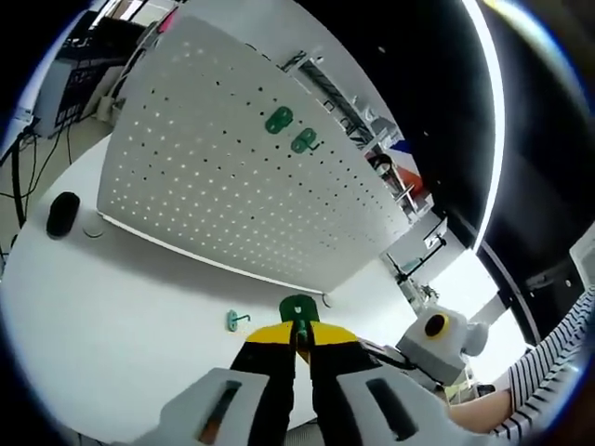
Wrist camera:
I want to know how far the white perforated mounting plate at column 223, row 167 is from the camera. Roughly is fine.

272 millimetres

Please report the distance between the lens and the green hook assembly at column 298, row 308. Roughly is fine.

117 millimetres

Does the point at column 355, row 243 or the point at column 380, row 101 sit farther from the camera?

The point at column 380, row 101

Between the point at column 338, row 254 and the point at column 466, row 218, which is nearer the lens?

The point at column 338, row 254

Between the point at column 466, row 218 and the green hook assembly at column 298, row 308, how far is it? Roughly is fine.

5374 millimetres

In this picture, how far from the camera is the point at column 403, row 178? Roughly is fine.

3979 millimetres

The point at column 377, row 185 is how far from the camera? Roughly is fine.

387 millimetres

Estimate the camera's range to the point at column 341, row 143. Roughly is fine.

300 millimetres

